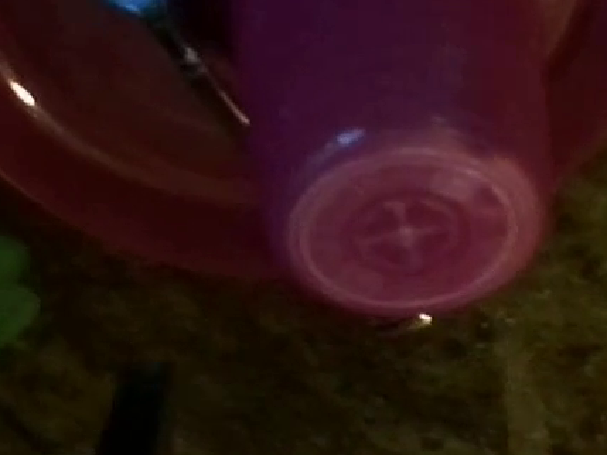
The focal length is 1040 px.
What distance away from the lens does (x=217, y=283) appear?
345mm

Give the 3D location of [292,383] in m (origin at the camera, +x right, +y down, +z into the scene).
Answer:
(-0.004, 0.058, 0.384)

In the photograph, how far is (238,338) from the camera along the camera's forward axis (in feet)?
1.203

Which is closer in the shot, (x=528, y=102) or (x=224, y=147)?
(x=528, y=102)

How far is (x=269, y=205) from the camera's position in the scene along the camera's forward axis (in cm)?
20.1

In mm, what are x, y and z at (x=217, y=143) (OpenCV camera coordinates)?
(-24, -23, 293)

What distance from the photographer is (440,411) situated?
395mm

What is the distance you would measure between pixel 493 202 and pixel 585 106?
8.6 cm

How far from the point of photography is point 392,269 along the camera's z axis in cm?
21.0

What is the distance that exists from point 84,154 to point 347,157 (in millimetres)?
124

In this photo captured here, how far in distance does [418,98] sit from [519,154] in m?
0.022

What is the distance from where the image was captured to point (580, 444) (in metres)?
0.408

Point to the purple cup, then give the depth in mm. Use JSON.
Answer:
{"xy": [395, 44], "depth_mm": 197}

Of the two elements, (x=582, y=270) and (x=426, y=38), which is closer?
(x=426, y=38)

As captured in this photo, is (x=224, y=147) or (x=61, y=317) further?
(x=61, y=317)

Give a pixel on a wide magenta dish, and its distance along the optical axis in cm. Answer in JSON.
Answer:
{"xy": [103, 157], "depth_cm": 29.4}

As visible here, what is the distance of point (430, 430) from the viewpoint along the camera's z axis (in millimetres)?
405

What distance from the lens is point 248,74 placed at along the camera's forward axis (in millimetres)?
224

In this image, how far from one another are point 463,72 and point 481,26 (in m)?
0.015
